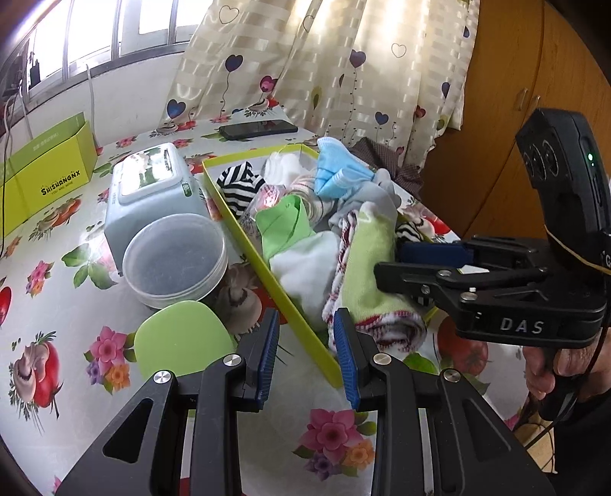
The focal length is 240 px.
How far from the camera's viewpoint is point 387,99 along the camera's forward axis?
2.019ft

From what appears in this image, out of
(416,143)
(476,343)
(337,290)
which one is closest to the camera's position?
(337,290)

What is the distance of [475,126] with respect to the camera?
0.607 meters

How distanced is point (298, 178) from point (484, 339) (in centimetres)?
19.8

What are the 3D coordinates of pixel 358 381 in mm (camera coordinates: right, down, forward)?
(19, 44, 73)

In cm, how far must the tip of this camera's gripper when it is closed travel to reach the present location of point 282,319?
4.6

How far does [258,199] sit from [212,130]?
14.55 inches

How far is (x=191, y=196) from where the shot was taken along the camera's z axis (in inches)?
6.71

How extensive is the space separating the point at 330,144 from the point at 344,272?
121 mm

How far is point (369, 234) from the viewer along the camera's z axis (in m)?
0.153

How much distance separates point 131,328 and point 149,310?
22 millimetres

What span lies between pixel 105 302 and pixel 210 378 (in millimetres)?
165

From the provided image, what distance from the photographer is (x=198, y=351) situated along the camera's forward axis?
0.296 ft

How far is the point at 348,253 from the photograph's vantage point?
14.9 centimetres

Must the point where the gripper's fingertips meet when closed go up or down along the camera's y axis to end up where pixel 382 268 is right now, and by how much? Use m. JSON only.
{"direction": "up", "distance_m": 0.028}

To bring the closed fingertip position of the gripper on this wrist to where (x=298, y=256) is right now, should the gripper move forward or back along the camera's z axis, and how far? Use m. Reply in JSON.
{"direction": "forward", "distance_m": 0.028}

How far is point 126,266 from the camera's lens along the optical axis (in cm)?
11.3

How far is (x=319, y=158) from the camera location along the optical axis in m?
0.192

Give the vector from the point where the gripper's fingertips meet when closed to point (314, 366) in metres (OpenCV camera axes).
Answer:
(0.008, 0.042, 0.020)

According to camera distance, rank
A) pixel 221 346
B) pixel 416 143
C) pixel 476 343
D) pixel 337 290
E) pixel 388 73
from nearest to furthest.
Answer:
pixel 221 346 → pixel 337 290 → pixel 476 343 → pixel 388 73 → pixel 416 143

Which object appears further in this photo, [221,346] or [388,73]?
[388,73]

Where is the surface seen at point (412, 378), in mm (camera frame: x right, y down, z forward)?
(37, 42, 67)

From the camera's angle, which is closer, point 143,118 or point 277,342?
point 277,342

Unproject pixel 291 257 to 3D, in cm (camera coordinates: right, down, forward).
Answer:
(-0.8, 0.1, 15.9)

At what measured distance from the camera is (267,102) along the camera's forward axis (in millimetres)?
507

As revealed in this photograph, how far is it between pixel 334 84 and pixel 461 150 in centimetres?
58.2

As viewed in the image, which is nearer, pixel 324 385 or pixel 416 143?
pixel 324 385
